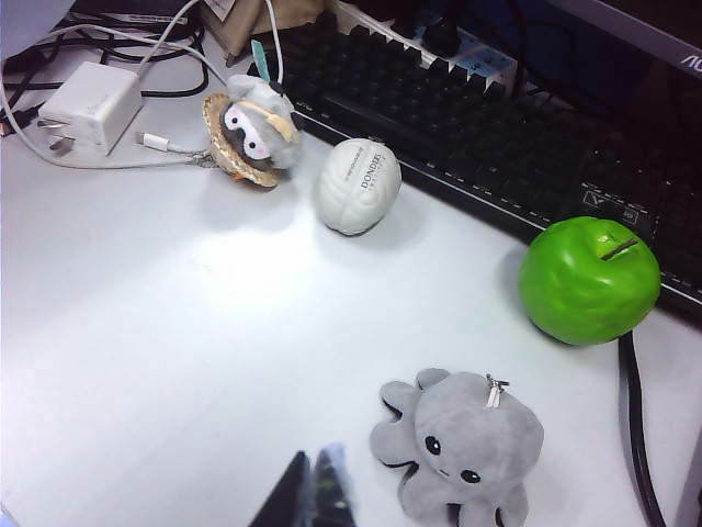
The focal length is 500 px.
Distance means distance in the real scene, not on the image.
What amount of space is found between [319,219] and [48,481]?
0.737 feet

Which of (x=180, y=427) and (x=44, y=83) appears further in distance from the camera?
(x=44, y=83)

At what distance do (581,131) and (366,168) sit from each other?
207 mm

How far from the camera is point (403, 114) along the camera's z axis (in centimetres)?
41.5

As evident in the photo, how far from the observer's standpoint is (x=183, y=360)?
27.9 centimetres

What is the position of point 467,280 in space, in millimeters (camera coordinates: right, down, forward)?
(80, 13, 360)

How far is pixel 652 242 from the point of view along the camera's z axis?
0.367 metres

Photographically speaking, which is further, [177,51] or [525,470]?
[177,51]

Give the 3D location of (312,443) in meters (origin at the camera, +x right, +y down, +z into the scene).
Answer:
(-0.024, 0.095, 0.262)

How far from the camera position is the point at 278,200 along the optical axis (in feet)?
1.229

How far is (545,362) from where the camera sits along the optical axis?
1.068ft

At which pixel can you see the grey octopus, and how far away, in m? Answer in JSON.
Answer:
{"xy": [459, 446], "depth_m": 0.226}

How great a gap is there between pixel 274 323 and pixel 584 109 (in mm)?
414

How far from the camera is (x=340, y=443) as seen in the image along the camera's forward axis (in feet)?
0.870

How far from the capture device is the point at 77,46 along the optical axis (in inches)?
17.45

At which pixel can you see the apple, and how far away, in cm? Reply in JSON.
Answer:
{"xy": [589, 279], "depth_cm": 29.4}

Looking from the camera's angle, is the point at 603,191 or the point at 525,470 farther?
the point at 603,191

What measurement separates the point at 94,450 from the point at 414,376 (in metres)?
0.172

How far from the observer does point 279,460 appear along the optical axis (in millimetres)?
254
